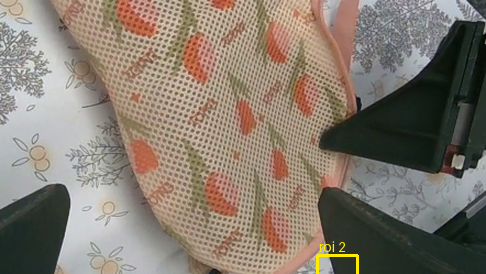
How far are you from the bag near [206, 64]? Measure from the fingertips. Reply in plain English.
The distance separating the bag near [206, 64] from the fingertips is 5.1in.

